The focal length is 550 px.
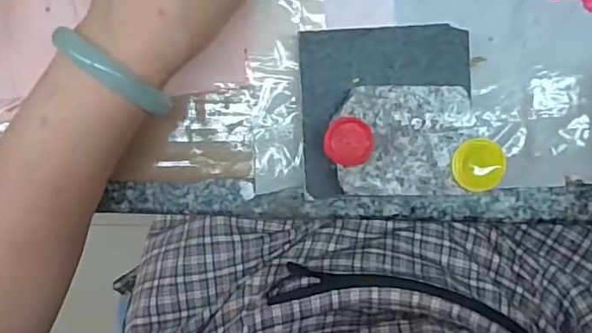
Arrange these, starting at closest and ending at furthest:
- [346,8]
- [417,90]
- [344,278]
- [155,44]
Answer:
[155,44], [417,90], [346,8], [344,278]

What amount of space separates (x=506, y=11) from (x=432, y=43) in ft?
0.189

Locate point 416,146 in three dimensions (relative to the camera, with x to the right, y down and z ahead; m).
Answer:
(0.066, -0.011, 0.307)

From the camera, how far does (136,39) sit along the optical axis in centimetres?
26.3

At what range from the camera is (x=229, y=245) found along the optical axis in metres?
0.425

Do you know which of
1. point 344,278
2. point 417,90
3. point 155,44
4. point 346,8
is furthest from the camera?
point 344,278

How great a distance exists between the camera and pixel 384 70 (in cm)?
32.3

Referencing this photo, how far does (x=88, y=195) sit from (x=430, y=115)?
7.50 inches

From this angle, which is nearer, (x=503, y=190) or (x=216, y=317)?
(x=503, y=190)

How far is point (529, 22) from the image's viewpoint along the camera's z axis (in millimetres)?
339

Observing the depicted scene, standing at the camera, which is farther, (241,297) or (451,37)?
(241,297)

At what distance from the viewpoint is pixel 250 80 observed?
0.339m

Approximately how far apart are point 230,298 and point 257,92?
167 millimetres

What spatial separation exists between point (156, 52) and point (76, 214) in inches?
3.98

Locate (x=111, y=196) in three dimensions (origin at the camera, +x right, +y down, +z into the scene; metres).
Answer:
(-0.117, 0.019, 0.349)

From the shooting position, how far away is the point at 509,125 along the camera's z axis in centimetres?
34.2

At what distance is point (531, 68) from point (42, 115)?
10.95 inches

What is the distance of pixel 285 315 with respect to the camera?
15.60 inches

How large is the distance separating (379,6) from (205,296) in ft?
0.816

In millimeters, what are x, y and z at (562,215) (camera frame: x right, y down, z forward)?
(167, 31, 351)

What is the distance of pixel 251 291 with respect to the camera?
41.7 cm

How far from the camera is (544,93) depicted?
34.1 cm
